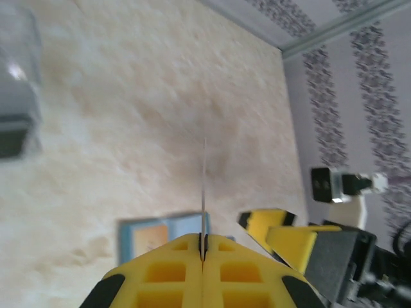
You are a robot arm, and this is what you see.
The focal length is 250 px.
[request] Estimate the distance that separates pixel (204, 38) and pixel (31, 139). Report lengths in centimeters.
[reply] About 37.0 cm, straight-line.
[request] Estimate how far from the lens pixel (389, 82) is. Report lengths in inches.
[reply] About 24.6 in from the camera.
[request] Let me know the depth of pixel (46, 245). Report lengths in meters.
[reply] Close to 0.255 m.
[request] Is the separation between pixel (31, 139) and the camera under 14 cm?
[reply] no
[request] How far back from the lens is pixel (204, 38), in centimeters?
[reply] Maybe 49.8 cm.
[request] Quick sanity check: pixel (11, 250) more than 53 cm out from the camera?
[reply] no
